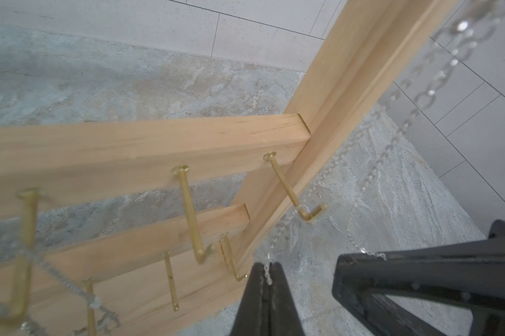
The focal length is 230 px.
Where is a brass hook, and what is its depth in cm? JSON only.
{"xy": [181, 169], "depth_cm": 8.3}
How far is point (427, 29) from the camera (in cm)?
7.2
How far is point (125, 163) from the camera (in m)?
0.071
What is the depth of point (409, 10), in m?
0.071
